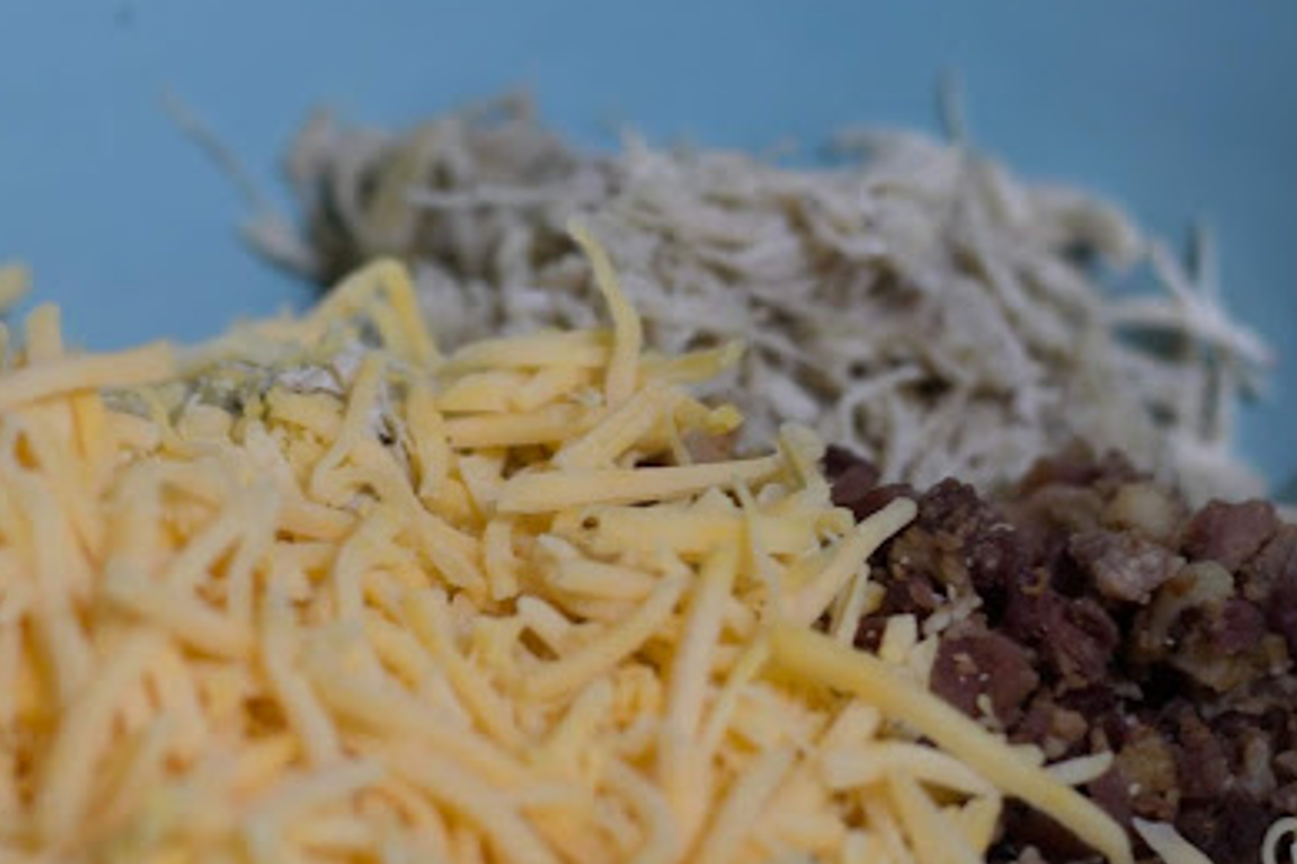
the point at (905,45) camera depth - 424mm
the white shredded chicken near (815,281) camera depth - 402mm
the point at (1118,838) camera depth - 332mm
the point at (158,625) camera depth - 310mm
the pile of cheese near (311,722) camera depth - 308mm
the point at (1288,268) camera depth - 411mm
